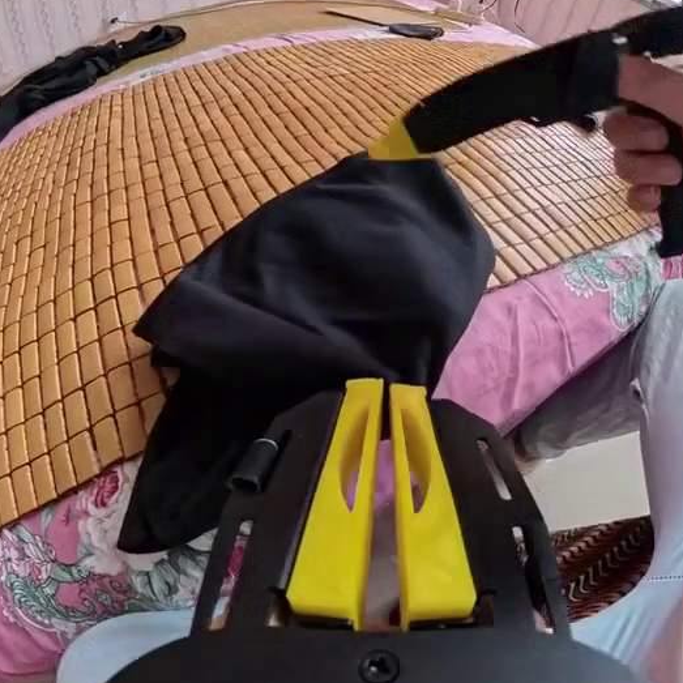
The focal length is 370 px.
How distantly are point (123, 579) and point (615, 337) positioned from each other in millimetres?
587

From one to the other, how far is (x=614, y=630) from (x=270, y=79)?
95.9cm

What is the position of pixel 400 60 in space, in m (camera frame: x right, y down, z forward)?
(0.117, -0.690, 0.753)

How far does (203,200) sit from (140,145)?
0.795 ft

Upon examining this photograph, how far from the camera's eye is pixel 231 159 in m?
0.490

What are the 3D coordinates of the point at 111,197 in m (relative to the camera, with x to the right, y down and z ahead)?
(-0.325, -0.204, 0.449)

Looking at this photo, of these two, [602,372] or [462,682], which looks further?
[602,372]

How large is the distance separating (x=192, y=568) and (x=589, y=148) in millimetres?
897

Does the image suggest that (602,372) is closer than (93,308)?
No

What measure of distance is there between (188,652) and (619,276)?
547 mm

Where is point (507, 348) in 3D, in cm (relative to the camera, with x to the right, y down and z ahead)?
(16.0, 0.4, 33.3)

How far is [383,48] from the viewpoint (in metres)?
0.805

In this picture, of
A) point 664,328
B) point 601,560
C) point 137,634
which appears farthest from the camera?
point 664,328

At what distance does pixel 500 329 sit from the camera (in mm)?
340

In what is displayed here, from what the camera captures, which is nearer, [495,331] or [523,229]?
[495,331]

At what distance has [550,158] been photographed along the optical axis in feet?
1.730

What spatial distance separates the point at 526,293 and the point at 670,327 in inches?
8.50

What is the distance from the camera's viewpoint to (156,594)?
0.778ft

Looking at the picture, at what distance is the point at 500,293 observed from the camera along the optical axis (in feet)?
1.181

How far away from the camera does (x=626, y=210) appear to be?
1.545 feet

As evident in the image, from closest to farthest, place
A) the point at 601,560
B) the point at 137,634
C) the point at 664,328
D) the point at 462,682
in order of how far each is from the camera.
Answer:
the point at 462,682, the point at 137,634, the point at 601,560, the point at 664,328

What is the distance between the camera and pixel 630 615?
0.503 ft

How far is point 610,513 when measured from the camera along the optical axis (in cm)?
73.4
